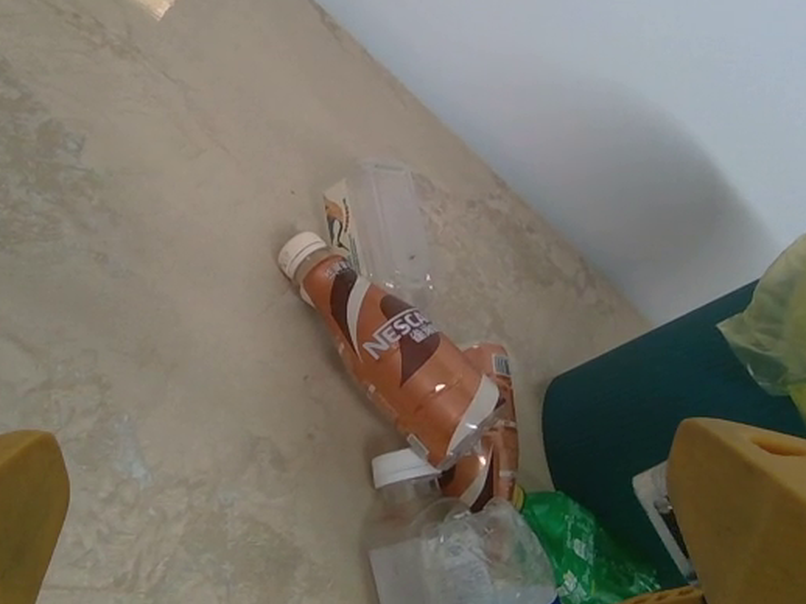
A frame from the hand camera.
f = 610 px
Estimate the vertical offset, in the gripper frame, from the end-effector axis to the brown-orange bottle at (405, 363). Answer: 14.0 cm down
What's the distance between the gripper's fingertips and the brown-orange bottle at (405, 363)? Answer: 24.5 cm
